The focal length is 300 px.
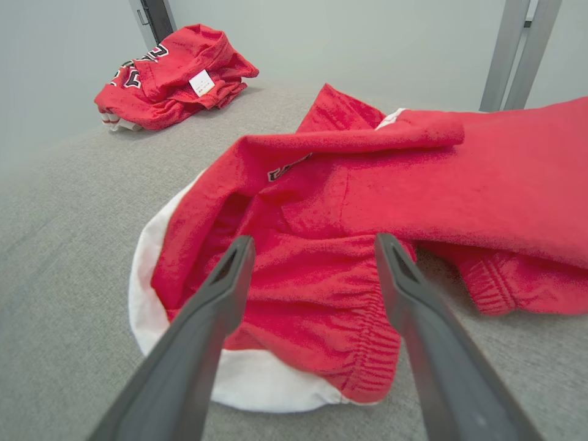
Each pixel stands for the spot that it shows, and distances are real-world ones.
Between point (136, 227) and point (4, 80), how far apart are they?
693mm

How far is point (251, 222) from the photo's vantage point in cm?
15.5

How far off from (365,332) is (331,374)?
0.071 ft

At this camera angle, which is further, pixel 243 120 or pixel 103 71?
pixel 103 71

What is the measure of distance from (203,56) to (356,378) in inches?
16.05

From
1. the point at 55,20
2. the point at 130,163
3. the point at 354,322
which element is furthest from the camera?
the point at 55,20

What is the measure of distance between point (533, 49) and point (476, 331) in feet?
1.87

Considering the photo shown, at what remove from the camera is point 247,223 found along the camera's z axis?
0.15 metres

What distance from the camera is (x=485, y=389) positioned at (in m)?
0.06

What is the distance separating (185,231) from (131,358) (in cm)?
8.8

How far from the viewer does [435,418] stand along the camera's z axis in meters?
0.06

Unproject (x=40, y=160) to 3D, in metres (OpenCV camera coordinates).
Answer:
(-0.326, -0.078, 0.389)

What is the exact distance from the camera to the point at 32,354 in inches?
7.48

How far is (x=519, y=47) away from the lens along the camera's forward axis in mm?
491

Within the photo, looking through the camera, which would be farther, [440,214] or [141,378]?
[440,214]

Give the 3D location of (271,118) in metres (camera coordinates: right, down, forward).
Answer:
(-0.025, -0.119, 0.353)

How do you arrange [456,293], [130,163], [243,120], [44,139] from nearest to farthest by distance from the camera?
[456,293], [130,163], [243,120], [44,139]

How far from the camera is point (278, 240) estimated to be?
0.497 ft

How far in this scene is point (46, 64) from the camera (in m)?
0.67

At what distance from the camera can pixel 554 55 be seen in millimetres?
464

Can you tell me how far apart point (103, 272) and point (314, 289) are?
0.17m

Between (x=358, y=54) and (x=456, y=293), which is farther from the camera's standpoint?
(x=358, y=54)

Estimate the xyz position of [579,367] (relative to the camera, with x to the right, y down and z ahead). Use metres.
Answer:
(0.125, 0.065, 0.124)
